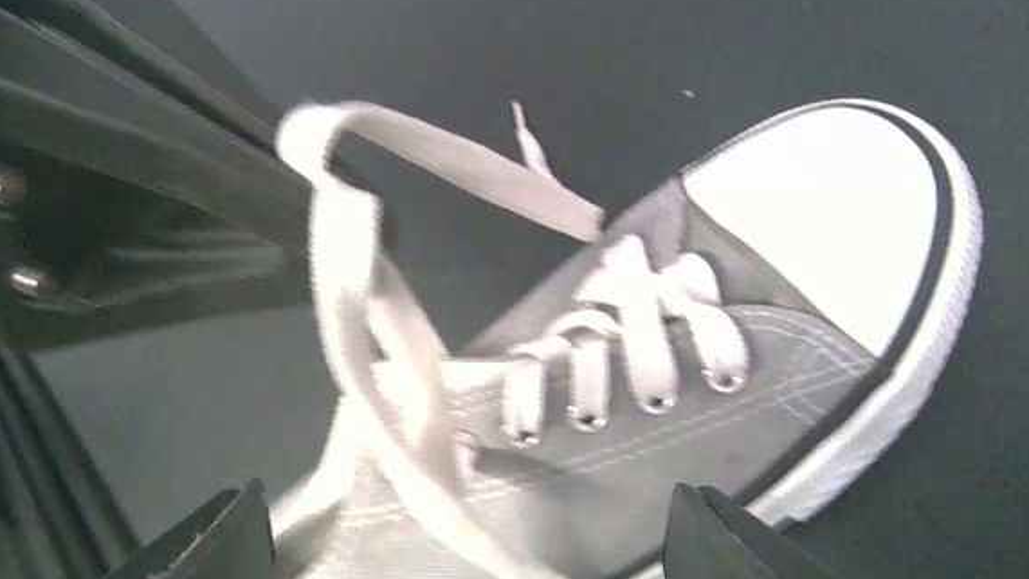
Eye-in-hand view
Cutting away the image from the top down, is the white toe cap at (x=829, y=190) gone before the shoe?

yes

If y grows downward from the top of the photo, does the white toe cap at (x=829, y=190) have a smaller y than the shoe?

yes

